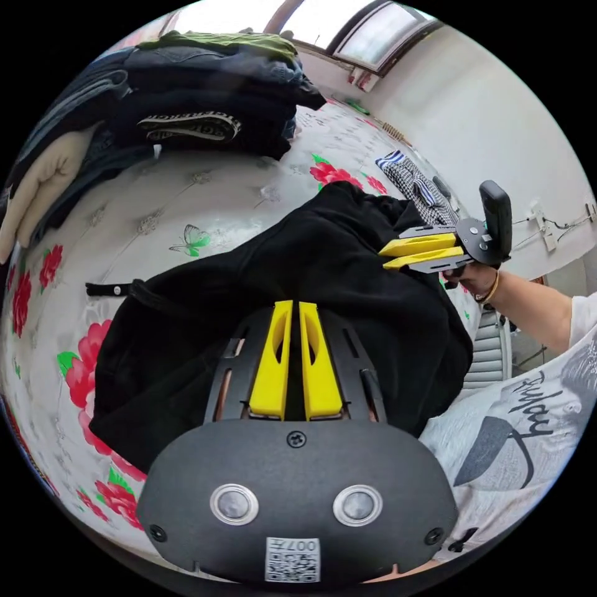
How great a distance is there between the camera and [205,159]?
27.1 cm

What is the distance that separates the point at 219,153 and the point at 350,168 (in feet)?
1.33

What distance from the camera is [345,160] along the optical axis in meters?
0.48

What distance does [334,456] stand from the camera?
0.134ft

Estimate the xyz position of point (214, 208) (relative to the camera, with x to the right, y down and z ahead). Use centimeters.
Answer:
(-14.7, -16.1, 25.0)

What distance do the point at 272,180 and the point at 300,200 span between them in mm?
78

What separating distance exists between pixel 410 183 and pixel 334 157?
0.37 metres

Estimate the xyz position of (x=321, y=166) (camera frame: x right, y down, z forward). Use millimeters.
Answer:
(58, -385, 403)

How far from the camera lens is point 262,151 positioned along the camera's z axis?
29.5 cm

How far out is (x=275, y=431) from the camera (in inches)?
1.88

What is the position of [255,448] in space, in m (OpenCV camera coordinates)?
(-0.014, 0.046, 0.043)

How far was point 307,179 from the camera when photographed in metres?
0.36

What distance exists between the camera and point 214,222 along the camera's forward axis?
0.24 m

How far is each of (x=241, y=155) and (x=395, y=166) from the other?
0.65 meters

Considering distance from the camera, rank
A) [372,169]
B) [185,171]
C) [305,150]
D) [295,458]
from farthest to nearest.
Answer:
1. [372,169]
2. [305,150]
3. [185,171]
4. [295,458]

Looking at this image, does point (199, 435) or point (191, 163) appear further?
point (191, 163)

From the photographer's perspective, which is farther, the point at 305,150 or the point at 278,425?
the point at 305,150

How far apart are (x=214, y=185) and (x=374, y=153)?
0.83 meters

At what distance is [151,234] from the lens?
7.86 inches

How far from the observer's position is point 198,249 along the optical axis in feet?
0.73

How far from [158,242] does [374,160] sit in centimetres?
86.1

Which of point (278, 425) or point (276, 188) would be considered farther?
point (276, 188)

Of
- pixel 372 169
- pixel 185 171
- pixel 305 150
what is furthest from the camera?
pixel 372 169
